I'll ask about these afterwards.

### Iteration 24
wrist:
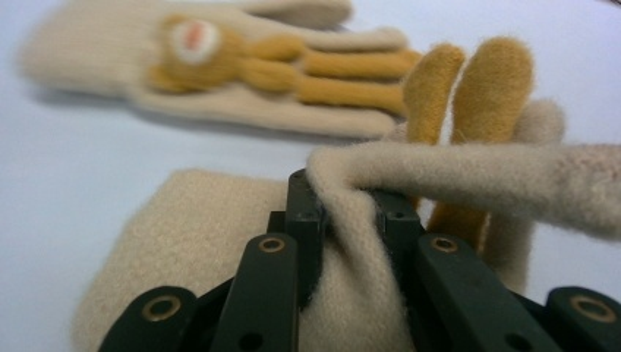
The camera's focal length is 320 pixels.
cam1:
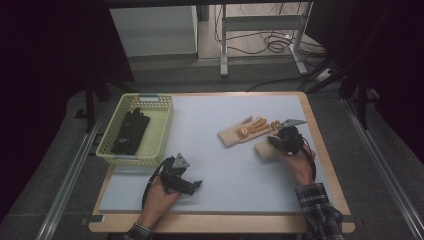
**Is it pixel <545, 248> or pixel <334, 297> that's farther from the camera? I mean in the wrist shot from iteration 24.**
pixel <545, 248>


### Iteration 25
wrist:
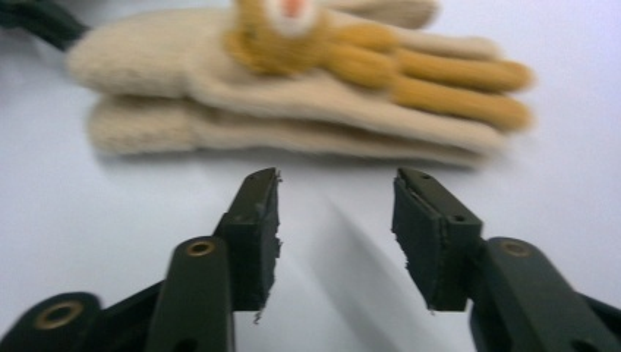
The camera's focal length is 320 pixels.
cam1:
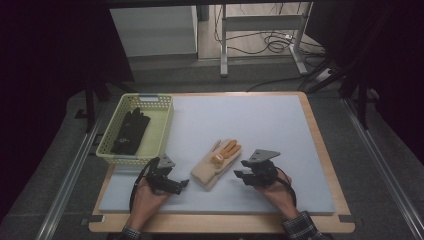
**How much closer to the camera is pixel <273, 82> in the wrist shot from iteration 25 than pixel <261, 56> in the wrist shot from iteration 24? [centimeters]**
3.1 centimeters

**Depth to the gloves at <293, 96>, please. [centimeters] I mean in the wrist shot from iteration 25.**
~13.1 centimeters

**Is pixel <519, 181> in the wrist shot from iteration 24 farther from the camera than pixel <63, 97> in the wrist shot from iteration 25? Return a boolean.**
false

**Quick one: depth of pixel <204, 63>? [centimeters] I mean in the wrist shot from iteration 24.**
~14.9 centimeters

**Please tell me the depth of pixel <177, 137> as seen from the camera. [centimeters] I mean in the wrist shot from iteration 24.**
~16.1 centimeters

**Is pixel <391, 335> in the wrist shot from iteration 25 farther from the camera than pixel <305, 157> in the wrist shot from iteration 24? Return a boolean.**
false

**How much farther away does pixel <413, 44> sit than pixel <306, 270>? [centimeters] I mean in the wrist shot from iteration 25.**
~2.4 centimeters

